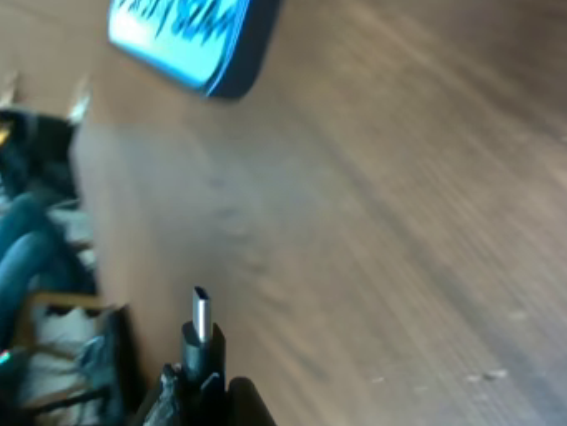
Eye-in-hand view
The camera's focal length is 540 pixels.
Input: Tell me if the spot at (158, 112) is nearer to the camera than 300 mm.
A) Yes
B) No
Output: B
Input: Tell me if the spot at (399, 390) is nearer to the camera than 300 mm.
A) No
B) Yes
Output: B
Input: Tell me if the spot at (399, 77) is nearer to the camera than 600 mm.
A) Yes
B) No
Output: A
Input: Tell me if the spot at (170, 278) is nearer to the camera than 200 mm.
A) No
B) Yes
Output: A
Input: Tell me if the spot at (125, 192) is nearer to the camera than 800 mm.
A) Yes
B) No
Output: A
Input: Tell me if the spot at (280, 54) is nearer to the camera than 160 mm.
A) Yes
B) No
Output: B
